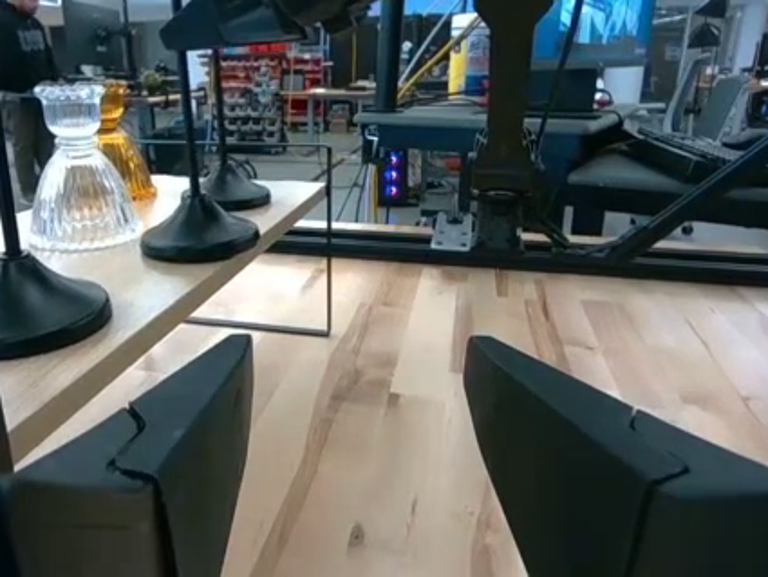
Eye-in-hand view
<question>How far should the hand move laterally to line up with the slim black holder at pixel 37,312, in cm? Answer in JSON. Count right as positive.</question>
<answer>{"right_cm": -12.3}</answer>
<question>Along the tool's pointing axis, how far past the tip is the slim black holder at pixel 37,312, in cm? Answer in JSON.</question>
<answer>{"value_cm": 12.3}</answer>
